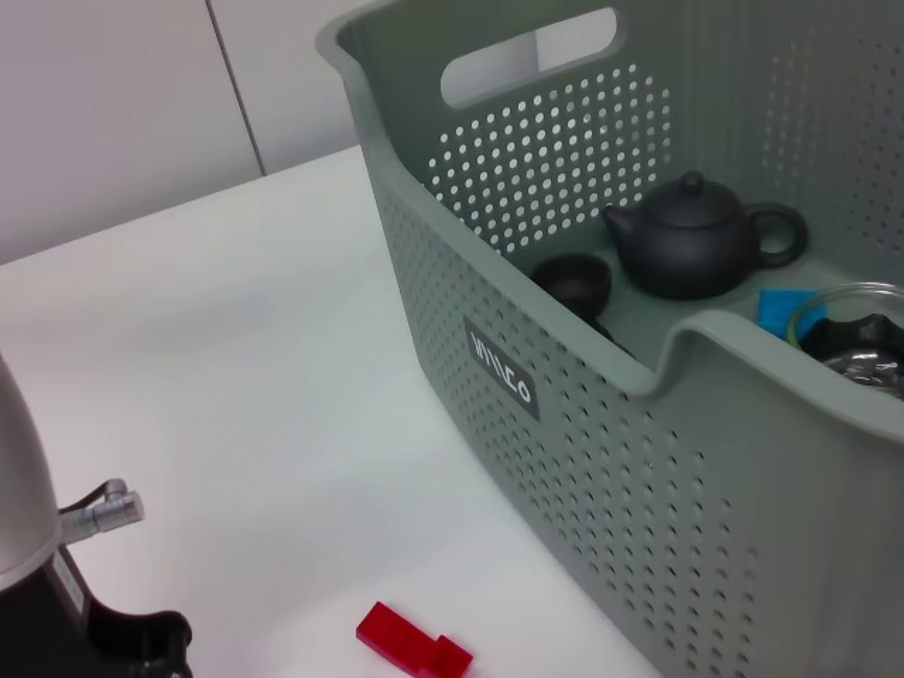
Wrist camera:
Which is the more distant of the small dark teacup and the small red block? Probably the small dark teacup.
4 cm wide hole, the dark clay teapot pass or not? no
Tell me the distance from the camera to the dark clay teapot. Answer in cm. 48.4 cm, roughly.
